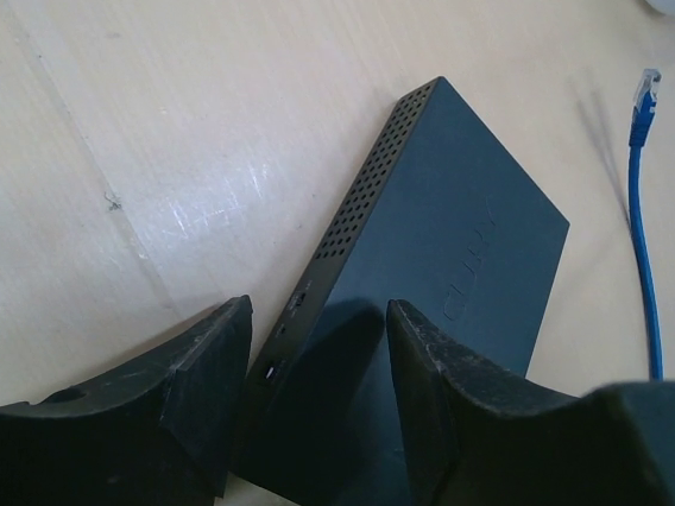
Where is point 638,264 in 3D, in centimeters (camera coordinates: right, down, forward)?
(20.0, 0.8, 30.6)

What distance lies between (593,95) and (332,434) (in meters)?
0.28

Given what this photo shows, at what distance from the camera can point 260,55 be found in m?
0.17

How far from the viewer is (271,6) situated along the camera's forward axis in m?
0.17

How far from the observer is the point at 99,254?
0.431 ft

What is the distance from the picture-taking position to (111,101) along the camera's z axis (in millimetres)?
137

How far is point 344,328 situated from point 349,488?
4.6 centimetres

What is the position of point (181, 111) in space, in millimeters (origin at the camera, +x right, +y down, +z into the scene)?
(-50, -45, 148)

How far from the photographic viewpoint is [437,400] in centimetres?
7.6

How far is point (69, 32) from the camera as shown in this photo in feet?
0.44

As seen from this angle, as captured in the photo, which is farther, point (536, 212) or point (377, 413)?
point (536, 212)

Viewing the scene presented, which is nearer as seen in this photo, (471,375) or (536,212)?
(471,375)

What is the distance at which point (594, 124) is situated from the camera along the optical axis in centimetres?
29.5

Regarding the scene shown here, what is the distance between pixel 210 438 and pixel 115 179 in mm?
81

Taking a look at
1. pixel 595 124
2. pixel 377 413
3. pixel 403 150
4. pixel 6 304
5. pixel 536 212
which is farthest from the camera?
pixel 595 124

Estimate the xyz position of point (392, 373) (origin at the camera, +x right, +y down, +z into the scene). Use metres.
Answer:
(0.016, 0.034, 0.133)

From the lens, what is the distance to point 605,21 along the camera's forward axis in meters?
0.32

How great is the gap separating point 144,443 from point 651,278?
0.33 metres

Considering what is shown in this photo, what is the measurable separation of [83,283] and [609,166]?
0.31 m

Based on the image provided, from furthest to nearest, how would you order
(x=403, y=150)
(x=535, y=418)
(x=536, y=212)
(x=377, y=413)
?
1. (x=536, y=212)
2. (x=403, y=150)
3. (x=377, y=413)
4. (x=535, y=418)

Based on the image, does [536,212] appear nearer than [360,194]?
No

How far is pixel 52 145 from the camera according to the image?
0.418ft

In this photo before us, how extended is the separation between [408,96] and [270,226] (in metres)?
0.08
